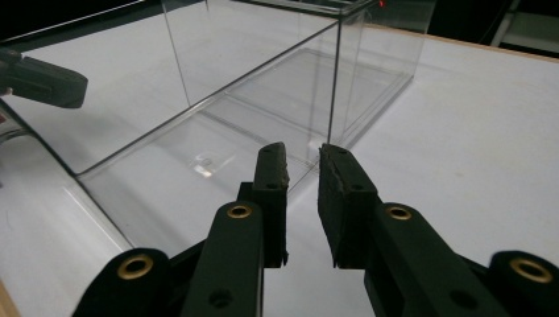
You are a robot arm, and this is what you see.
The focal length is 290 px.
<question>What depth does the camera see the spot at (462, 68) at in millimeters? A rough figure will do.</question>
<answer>344 mm</answer>
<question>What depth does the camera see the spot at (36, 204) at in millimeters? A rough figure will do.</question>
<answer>203 mm</answer>
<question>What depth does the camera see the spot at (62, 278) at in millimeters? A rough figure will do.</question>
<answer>163 mm</answer>
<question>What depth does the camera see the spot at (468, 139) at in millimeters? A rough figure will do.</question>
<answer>246 mm</answer>
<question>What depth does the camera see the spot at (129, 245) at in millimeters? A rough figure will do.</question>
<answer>178 mm</answer>
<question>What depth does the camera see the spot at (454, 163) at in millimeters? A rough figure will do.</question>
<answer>226 mm</answer>
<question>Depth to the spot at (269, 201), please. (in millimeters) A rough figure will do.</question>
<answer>77 mm</answer>
